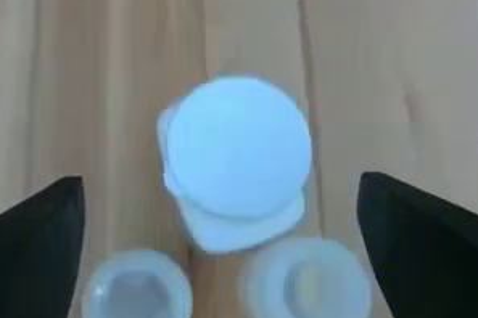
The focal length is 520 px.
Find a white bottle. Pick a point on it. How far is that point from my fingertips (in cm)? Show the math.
Where the fingertips would meet: at (220, 199), depth ≈ 11.0 cm
White bottle: at (235, 148), depth ≈ 13.7 cm
Ahead = object depth - fingertip depth = 13.7 - 11.0 = 2.7 cm
Right of the fingertips ≈ 0.6 cm
Down from the fingertips ≈ -0.9 cm
Total distance = √(ahead² + right² + down²) = √(2.7² + 0.6² + (-0.9)²) = 2.9 cm
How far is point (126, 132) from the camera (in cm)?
22.4
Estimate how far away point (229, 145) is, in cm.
13.7
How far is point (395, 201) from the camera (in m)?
0.091
